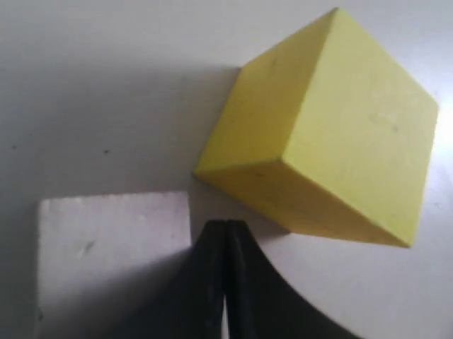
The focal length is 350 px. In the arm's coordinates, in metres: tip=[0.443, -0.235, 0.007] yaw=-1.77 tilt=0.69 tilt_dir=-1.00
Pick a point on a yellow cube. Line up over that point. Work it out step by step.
Yellow cube: at (320, 143)
Going straight down, the gripper lands at: (194, 236)
Offset right in the image ≈ 0.012 m
Offset up in the image ≈ 0.033 m
Image right, in the arm's axes = (cos(yaw), sin(yaw)) = (cos(-1.77), sin(-1.77)) = (-0.198, -0.980)
Image up, in the arm's axes = (-sin(yaw), cos(yaw)) = (0.980, -0.198)
Move = offset right · image right + offset up · image up = 0.012 · (-0.198, -0.980) + 0.033 · (0.980, -0.198) = (0.030, -0.018) m
Target = tip + move = (0.443, -0.235) + (0.030, -0.018) = (0.473, -0.253) m
Length of the move = √(0.030² + (-0.018)²) = 0.035 m
Lined up already (within 0.02 m)? 0.035 ≥ 0.02, so no
